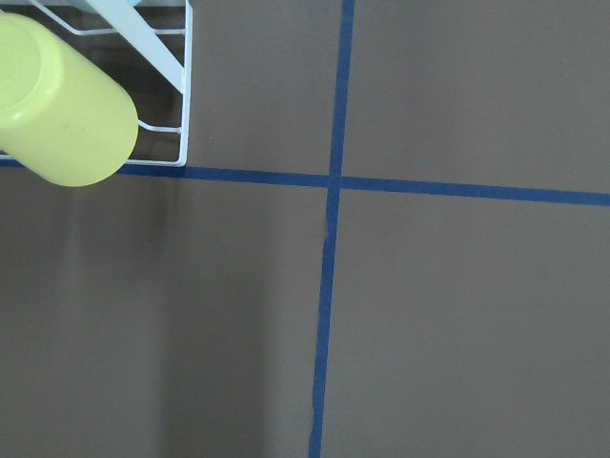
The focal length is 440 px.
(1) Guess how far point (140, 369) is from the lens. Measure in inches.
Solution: Roughly 14.1 in from the viewpoint.
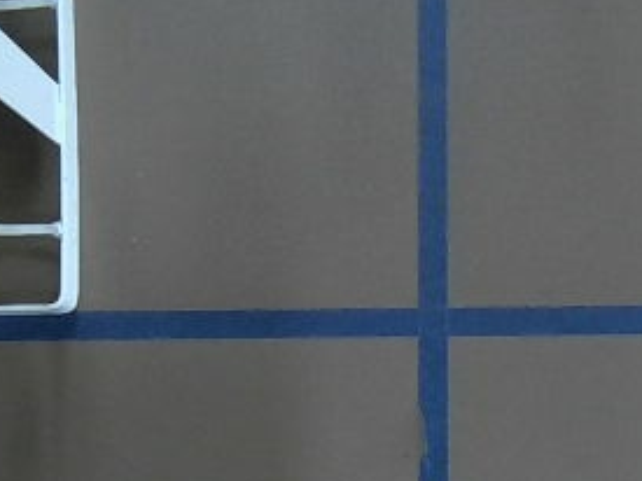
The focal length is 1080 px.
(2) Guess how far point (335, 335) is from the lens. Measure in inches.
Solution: Roughly 14.3 in from the viewpoint.
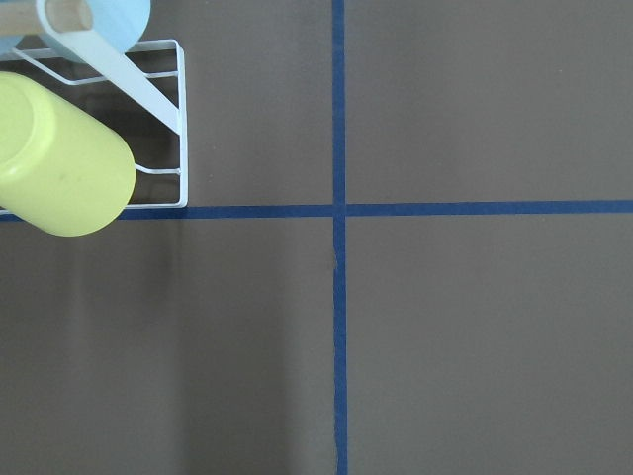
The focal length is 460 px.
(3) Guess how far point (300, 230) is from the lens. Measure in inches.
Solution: Roughly 14.2 in from the viewpoint.
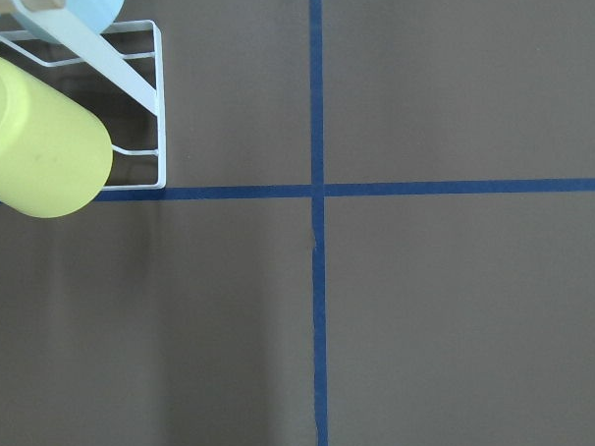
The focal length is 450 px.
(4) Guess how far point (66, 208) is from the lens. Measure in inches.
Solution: Roughly 10.8 in from the viewpoint.
